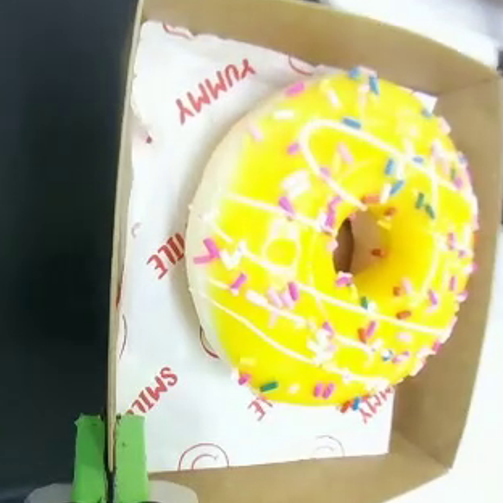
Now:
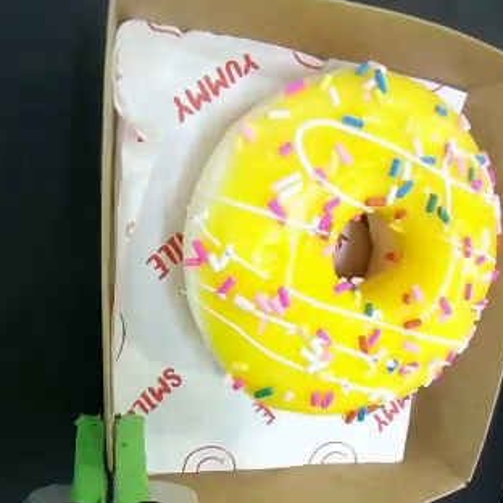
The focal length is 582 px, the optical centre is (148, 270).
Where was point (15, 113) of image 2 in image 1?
out of view
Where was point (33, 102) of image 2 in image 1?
out of view
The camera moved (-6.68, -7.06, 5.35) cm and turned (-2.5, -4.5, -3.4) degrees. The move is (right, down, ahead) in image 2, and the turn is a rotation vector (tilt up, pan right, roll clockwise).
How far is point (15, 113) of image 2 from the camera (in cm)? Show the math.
In image 1: out of view, so can't triangulate
Depth by eye ~ 14.7 cm
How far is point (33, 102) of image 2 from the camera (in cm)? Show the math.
In image 1: out of view, so can't triangulate
Depth by eye ~ 14.7 cm
